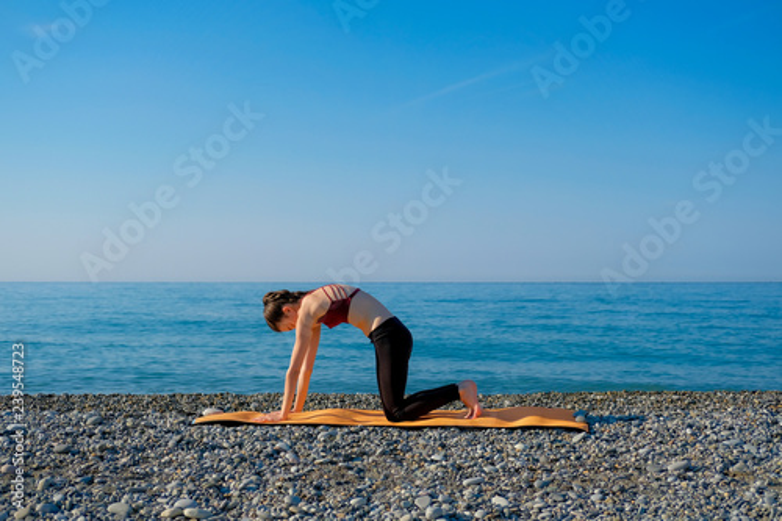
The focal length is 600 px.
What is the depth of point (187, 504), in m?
3.90
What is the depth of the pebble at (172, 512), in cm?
382.0
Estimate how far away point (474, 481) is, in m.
4.30
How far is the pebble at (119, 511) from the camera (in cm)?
386.3
